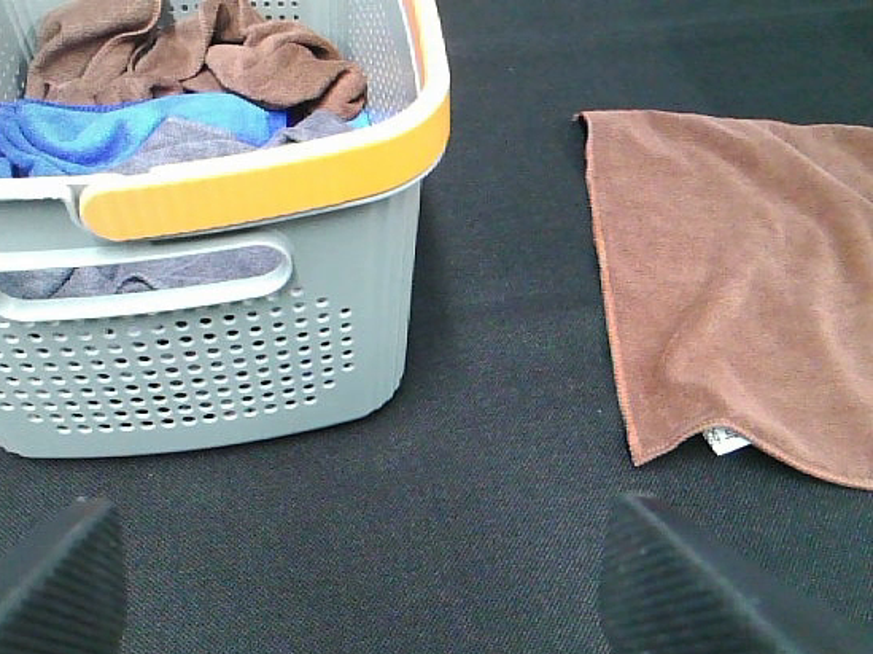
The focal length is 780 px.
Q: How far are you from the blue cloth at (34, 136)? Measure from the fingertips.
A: About 17 inches straight-line.
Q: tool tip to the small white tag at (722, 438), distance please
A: The fingertips are 14 inches from the small white tag at (722, 438).
